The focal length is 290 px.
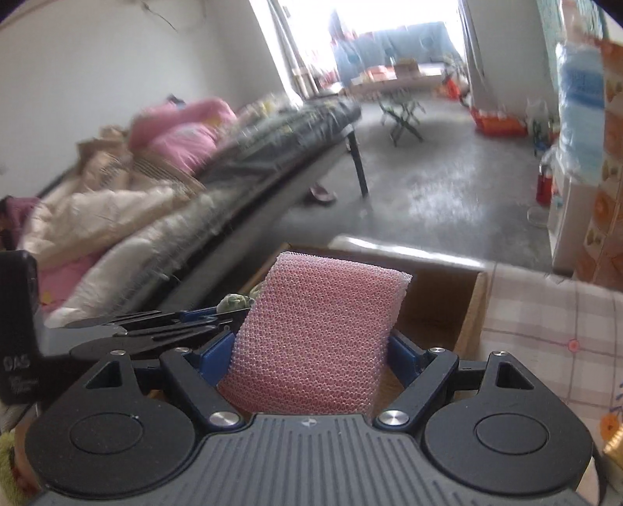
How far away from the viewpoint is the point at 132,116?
2.03 metres

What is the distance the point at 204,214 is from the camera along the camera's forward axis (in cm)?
71.9

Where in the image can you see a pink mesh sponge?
[322, 334]

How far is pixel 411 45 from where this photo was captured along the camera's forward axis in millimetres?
2579

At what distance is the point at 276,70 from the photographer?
8.229 feet

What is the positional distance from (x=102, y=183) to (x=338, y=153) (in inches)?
39.79

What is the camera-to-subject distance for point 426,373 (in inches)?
3.04

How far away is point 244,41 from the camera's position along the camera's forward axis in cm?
234.6

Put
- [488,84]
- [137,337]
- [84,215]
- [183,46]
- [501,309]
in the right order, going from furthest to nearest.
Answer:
[183,46]
[488,84]
[84,215]
[501,309]
[137,337]

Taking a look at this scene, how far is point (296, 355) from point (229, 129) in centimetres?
118.2

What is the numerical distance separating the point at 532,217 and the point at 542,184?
173mm

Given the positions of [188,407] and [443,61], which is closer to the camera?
[188,407]

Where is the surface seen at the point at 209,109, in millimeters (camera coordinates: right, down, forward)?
(-439, -688, 1088)

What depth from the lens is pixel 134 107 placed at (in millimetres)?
2017

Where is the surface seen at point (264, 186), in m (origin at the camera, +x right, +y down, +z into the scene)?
(-0.140, -0.247, 0.860)

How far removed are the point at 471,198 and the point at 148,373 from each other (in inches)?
57.05

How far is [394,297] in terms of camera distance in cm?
12.2

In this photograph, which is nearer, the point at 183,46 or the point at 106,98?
the point at 106,98
